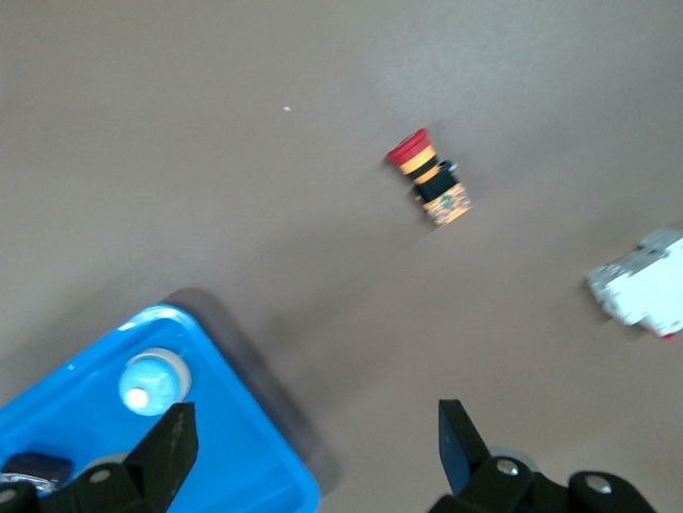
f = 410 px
Q: What's the camera-distance offset of the spot at (290, 497) beyond the spot at (538, 47)? A rough figure will do.
A: 89 mm
Q: Can you see whether the spot at (631, 97) or the spot at (495, 410) is farther from the camera?
A: the spot at (495, 410)
Q: Say how far the spot at (538, 47) is from the spot at (290, 497). A rough figure will do.
A: 484 mm
Q: How far does the spot at (263, 139) lie from the point of view of this shot? A rough figure will do.
A: 371 mm
Q: What distance separates the spot at (333, 108) from the camera? A rough figure will do.
A: 361 mm
Q: Tell me the distance from the camera to the spot at (86, 261). A rough figure will do.
A: 406 mm
